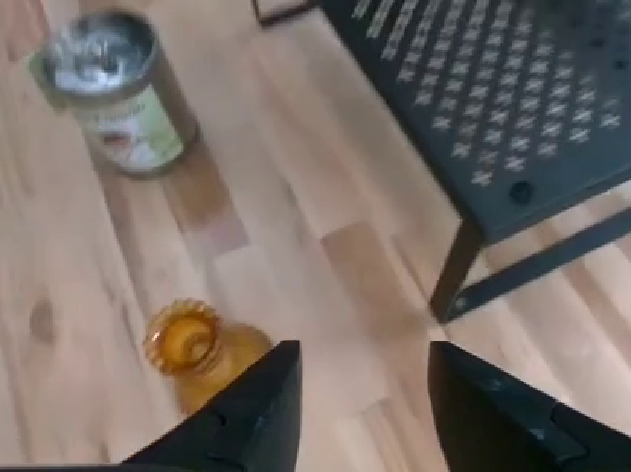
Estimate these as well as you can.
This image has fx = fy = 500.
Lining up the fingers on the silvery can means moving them 6 inches left and 3 inches up.
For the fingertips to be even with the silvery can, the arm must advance 9 inches.
